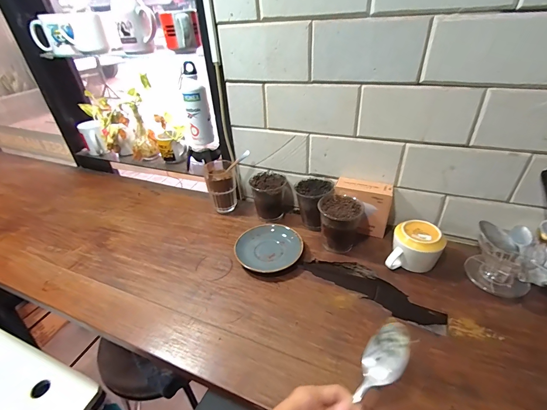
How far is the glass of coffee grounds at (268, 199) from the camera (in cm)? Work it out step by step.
Edge pixels: (268, 171), (268, 221)
Physical span ≈ 12.4 cm
Span in the image = 221 - 171 = 50 px
Focal length ≈ 290 px
Depth = focal length · physical span / span in the image = 290 · 12.4 / 50 = 71.9 cm
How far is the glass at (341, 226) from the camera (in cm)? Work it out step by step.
Edge pixels: (340, 194), (340, 253)
Physical span ≈ 12.7 cm
Span in the image = 253 - 194 = 59 px
Depth = focal length · physical span / span in the image = 290 · 12.7 / 59 = 62.4 cm
